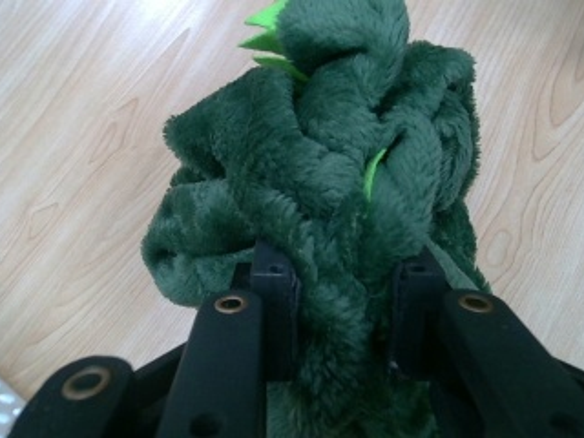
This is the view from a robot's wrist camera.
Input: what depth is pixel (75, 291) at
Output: approximately 0.27 metres
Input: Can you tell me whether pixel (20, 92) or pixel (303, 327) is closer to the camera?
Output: pixel (303, 327)
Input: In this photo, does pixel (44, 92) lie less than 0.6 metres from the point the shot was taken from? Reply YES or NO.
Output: YES
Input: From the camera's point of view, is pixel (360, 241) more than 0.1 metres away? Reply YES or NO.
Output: NO
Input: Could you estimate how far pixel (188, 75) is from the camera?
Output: approximately 0.30 metres
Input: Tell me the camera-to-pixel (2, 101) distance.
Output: approximately 0.32 metres
